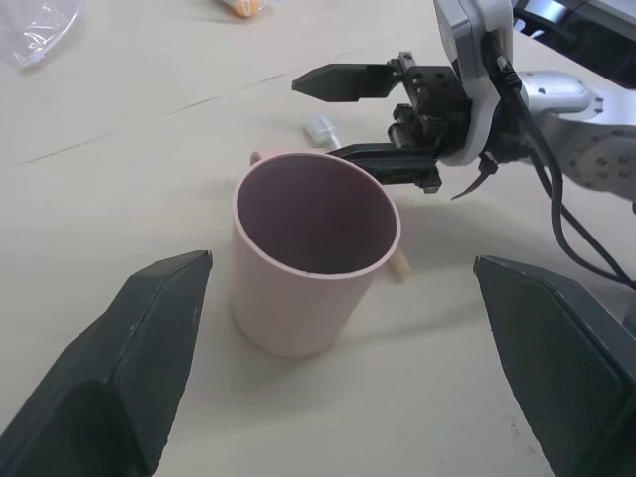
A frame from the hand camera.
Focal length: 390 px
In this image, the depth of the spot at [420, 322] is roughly 26.7 centimeters.
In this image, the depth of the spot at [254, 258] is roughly 15.9 centimeters.
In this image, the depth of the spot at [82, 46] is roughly 39.7 centimeters.
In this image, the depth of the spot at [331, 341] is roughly 24.1 centimeters.
